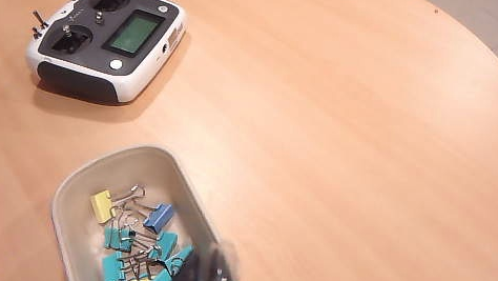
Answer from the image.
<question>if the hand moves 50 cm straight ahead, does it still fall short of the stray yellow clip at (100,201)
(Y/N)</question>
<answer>N</answer>
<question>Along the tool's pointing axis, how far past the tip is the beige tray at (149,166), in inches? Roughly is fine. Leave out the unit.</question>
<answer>11</answer>
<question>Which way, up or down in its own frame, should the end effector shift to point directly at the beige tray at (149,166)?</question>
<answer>down</answer>
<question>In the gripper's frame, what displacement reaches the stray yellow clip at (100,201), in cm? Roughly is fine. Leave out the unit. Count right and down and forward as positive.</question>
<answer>[-13, 25, 25]</answer>
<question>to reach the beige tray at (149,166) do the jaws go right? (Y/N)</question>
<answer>N</answer>
